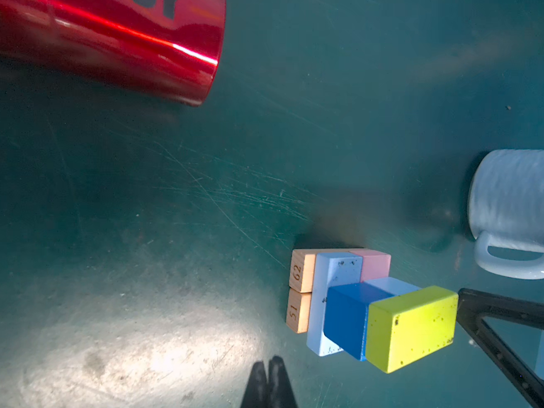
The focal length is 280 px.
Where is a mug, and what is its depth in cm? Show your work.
Position in the image: (542, 193)
Edges: (539, 278), (542, 150)
Span in the image = sqrt((542 - 539)^2 + (278 - 150)^2) = 128 px
Real span: about 11.5 cm
Depth = focal length * real span / span in the image = 280 * 11.5 / 128 = 25.2 cm
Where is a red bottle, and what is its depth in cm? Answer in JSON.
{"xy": [96, 6], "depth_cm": 8.5}
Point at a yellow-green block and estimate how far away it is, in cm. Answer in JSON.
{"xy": [411, 319], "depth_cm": 14.1}
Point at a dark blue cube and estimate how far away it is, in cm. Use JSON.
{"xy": [348, 302], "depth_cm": 15.9}
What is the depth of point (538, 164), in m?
0.26
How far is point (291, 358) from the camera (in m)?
0.20
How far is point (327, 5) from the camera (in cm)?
18.0
